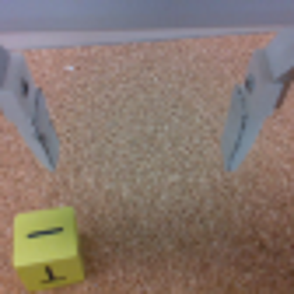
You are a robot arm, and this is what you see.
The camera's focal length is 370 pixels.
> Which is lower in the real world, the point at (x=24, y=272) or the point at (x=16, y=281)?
The point at (x=16, y=281)
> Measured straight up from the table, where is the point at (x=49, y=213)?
36 mm
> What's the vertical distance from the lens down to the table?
228 mm
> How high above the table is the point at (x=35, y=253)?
35 mm
